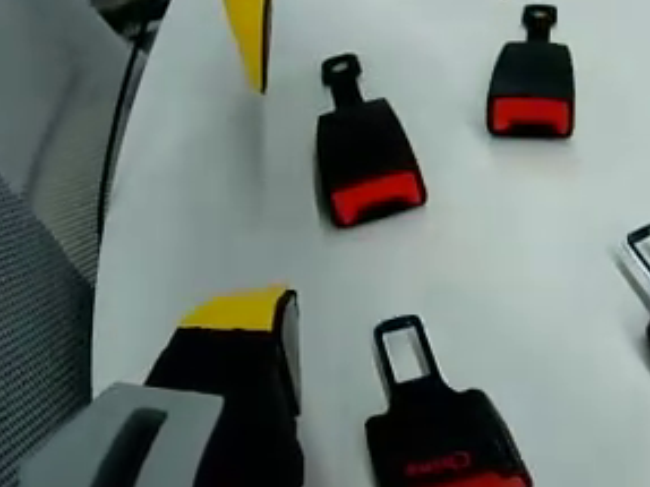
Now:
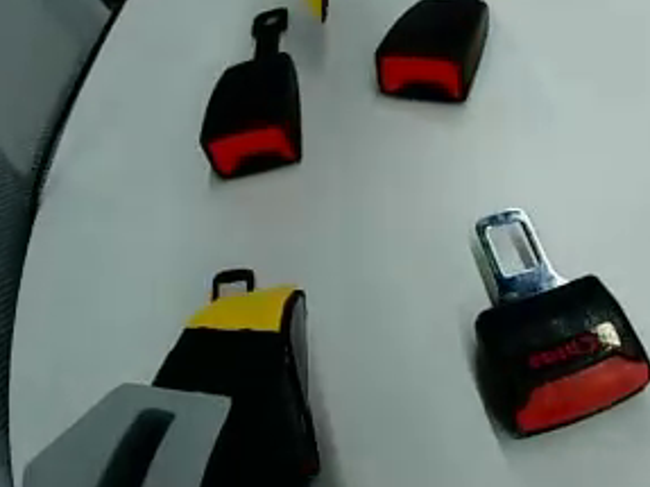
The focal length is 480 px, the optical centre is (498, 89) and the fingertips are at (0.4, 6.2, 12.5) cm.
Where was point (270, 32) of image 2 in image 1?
[344, 79]
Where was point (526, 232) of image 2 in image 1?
out of view
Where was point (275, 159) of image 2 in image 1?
[400, 205]
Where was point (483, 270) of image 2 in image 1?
[627, 278]
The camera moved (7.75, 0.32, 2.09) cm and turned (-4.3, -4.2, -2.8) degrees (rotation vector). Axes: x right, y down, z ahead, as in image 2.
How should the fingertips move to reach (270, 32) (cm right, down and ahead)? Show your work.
Match in image 1: (344, 79)
Lens distortion: too large to triangulate
Estimated depth ~ 30.8 cm
Right of the camera ~ -16.0 cm
Down from the camera ~ -4.0 cm
Offset = (right, down, depth) - fingertips = (-16.0, -4.0, 30.8) - (0.4, 6.2, 12.5) = (-16.4, -10.2, 18.3) cm
If I closed now, would that point be between the fingertips? no
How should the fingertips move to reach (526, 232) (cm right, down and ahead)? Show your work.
Match in image 1: out of view, so can't triangulate
Estimated depth ~ 19.0 cm
Right of the camera ~ 1.2 cm
Down from the camera ~ 5.8 cm
Offset = (right, down, depth) - fingertips = (1.2, 5.8, 19.0) - (0.4, 6.2, 12.5) = (0.8, -0.4, 6.5) cm
If I closed now, would that point be between the fingertips? no
